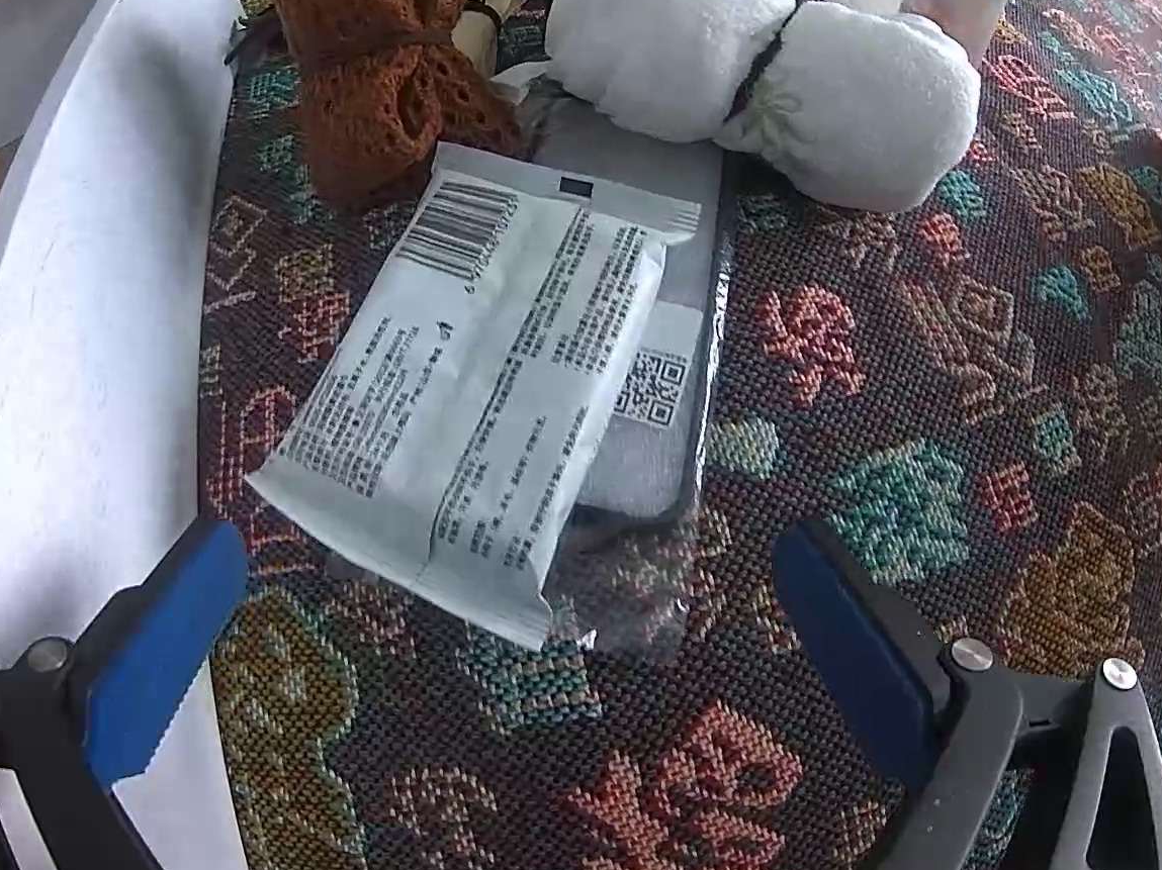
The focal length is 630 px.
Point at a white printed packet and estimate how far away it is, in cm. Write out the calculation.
Pixel: (487, 396)
Endpoints: (346, 331), (608, 425)
Size in pixels = √((608 - 346)² + (425 - 331)²) = 278 px
Real size ≈ 7.8 cm
Depth = focal length × real size / size in pixels = 630 × 7.8 / 278 = 17.7 cm
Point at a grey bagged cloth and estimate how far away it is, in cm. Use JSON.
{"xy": [686, 296], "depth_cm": 20.0}
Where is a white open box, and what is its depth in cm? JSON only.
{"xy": [93, 255], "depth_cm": 16.6}
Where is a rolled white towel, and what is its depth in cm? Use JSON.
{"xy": [750, 73], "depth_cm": 18.8}
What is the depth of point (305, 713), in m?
0.163
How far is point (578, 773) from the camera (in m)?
0.147
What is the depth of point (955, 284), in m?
0.199
